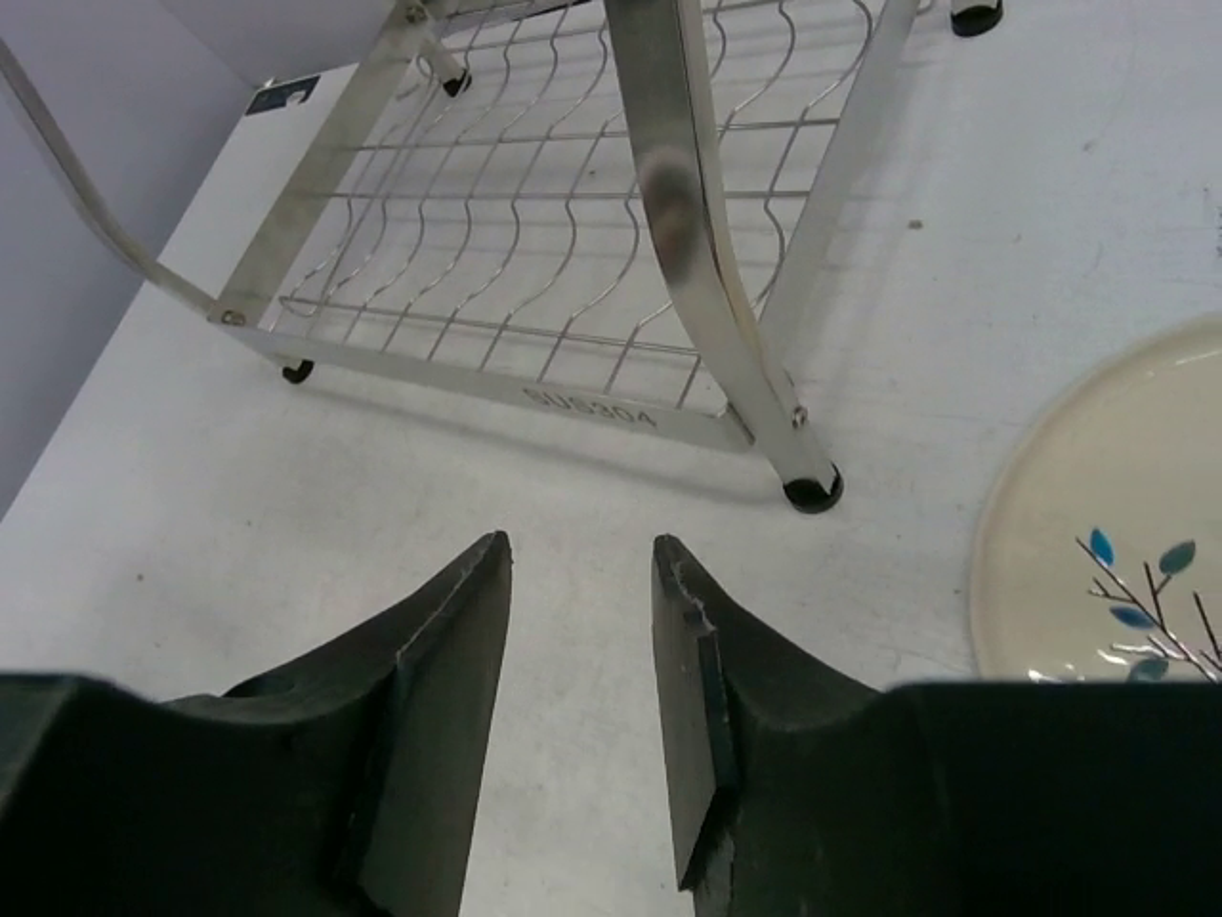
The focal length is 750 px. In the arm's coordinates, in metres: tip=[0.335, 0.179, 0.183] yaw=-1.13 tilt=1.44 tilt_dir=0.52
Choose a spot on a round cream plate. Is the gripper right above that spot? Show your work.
Round cream plate: pixel (1096, 554)
Going straight down, the gripper lands at: (804, 717)
Gap right in the image ≈ 0.105 m
Gap up in the image ≈ 0.040 m
Image right, in the arm's axes = (cos(yaw), sin(yaw)) = (cos(-1.13), sin(-1.13)) = (0.427, -0.904)
Image up, in the arm's axes = (-sin(yaw), cos(yaw)) = (0.904, 0.427)
Move = gap right × image right + gap up × image up = 0.105 × (0.427, -0.904) + 0.040 × (0.904, 0.427) = (0.081, -0.078) m
New position = tip + move = (0.335, 0.179) + (0.081, -0.078) = (0.416, 0.101) m
Distance to move = √(0.081² + (-0.078)²) = 0.112 m
Lined up (within 0.02 m)? 0.112 ≥ 0.02, so no
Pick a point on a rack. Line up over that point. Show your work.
Rack: pixel (478, 220)
Going straight down, the gripper lands at: (804, 717)
Gap right in the image ≈ -0.172 m
Gap up in the image ≈ 0.331 m
Image right, in the arm's axes = (cos(yaw), sin(yaw)) = (cos(-1.13), sin(-1.13)) = (0.427, -0.904)
Image up, in the arm's axes = (-sin(yaw), cos(yaw)) = (0.904, 0.427)
Move = gap right × image right + gap up × image up = -0.172 × (0.427, -0.904) + 0.331 × (0.904, 0.427) = (0.226, 0.297) m
New position = tip + move = (0.335, 0.179) + (0.226, 0.297) = (0.561, 0.476) m
Distance to move = √(0.226² + 0.297²) = 0.373 m
Lined up already (within 0.02 m)? 0.373 ≥ 0.02, so no
